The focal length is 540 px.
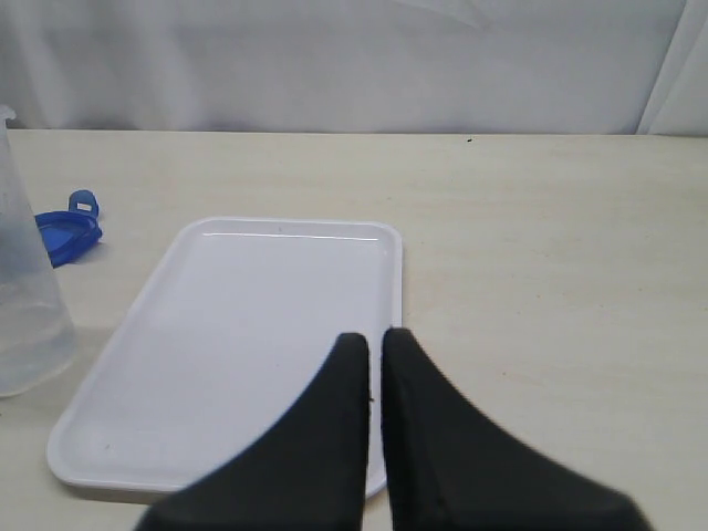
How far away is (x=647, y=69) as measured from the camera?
624mm

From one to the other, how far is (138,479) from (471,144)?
52.2 centimetres

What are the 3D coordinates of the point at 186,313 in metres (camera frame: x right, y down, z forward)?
(-0.128, 0.054, 0.421)

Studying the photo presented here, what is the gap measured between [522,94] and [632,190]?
0.175 meters

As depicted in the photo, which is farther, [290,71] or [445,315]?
[290,71]

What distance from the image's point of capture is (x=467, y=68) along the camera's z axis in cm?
64.3

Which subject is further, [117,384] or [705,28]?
[705,28]

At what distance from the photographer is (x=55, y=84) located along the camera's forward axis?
714mm

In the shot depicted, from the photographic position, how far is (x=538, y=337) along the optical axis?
395mm

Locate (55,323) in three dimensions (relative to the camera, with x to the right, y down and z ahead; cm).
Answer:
(-20.2, 5.4, 37.4)

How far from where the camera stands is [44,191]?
59.7 cm

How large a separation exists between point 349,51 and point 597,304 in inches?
15.79

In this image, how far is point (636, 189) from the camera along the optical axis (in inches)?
22.46

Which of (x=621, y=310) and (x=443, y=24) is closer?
(x=621, y=310)

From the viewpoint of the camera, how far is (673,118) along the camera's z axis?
0.656m

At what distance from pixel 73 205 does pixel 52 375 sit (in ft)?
0.689

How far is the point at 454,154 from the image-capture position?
2.139 ft

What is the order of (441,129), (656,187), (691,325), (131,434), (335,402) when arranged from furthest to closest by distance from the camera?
(441,129) → (656,187) → (691,325) → (131,434) → (335,402)

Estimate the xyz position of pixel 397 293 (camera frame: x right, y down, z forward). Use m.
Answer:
(0.035, 0.038, 0.418)

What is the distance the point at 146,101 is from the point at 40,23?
144mm

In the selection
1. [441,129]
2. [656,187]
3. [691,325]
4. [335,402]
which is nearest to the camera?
[335,402]

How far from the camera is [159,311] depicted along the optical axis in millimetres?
424

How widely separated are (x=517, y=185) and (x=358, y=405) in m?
0.537
